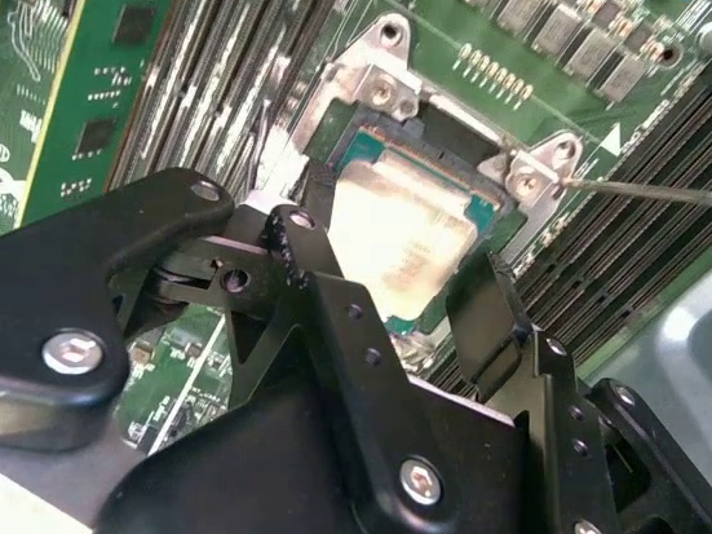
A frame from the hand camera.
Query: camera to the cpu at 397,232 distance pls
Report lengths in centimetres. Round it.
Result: 14
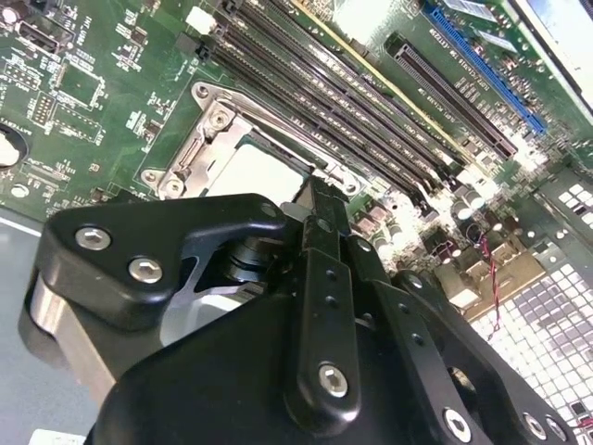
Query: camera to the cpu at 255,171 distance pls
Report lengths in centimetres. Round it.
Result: 19
